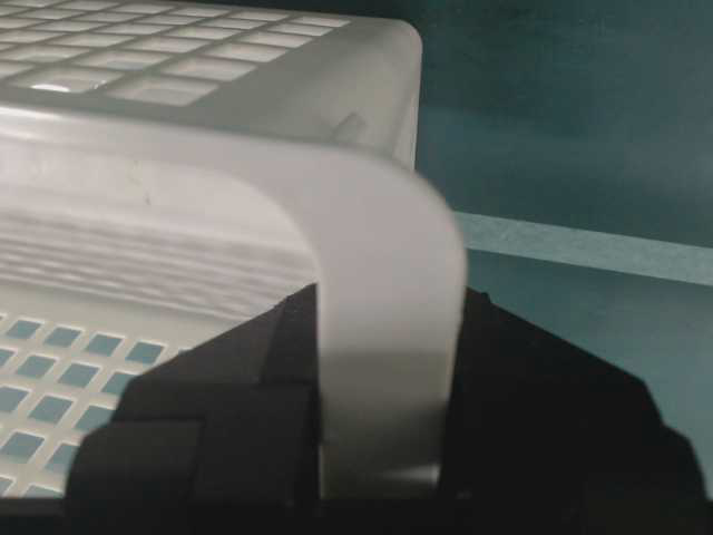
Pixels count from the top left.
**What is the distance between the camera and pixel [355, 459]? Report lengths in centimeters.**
The depth is 10.6 centimeters.

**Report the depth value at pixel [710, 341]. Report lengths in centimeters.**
Pixel [710, 341] sits about 20.8 centimeters away.

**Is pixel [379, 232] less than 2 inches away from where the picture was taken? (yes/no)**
no

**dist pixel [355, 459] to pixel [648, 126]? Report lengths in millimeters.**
124 millimeters

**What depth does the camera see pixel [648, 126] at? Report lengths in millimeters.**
Looks like 182 millimeters.

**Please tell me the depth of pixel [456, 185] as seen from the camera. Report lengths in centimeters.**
It's roughly 20.3 centimeters from the lens.

